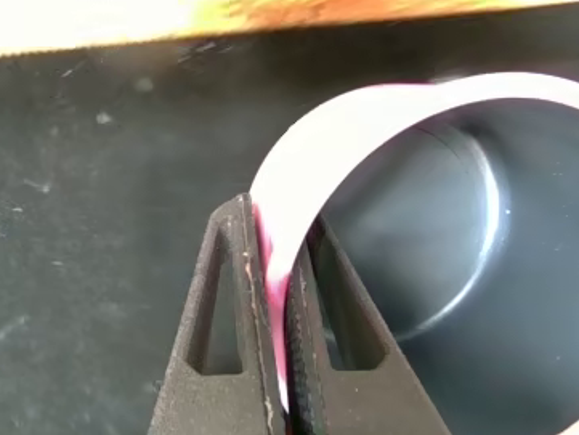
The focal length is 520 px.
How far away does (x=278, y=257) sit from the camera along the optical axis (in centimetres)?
9.4

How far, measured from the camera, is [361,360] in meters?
0.088

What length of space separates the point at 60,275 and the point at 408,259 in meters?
0.115

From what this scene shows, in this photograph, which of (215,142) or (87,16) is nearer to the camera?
(87,16)

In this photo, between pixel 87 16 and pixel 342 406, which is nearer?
pixel 342 406

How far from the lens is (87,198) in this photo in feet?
0.554

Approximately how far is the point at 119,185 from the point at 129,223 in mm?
14

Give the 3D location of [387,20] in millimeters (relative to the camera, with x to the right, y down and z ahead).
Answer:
(32, -67, 183)

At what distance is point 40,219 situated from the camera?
0.546ft

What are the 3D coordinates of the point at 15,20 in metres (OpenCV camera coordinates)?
(-0.081, -0.059, 0.145)

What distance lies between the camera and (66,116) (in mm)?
164

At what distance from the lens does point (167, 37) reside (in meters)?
0.167

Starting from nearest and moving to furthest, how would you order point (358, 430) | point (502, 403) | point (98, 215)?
point (358, 430) → point (502, 403) → point (98, 215)

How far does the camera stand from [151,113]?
0.170m

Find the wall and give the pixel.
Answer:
[268,233]

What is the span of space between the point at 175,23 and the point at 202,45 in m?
0.013

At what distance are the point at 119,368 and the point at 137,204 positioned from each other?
60 mm

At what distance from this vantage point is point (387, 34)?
18.4cm
